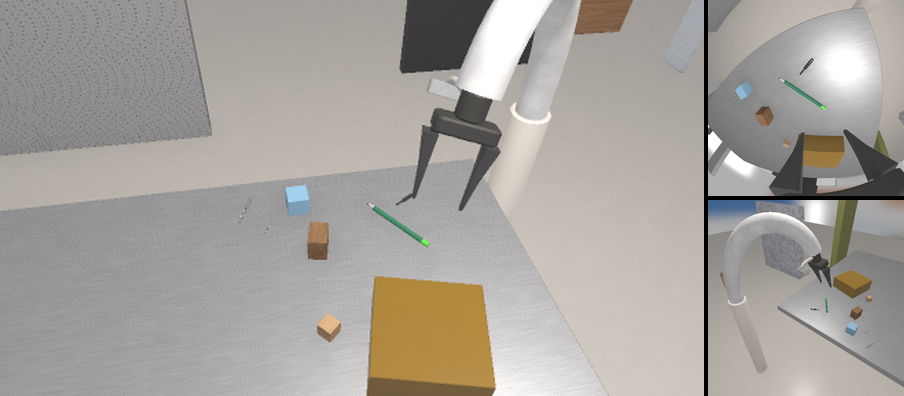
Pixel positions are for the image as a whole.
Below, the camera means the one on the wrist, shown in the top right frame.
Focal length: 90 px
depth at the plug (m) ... 0.189
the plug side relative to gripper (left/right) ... left
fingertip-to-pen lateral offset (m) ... 0.041 to the left
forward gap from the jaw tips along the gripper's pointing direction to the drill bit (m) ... 0.131
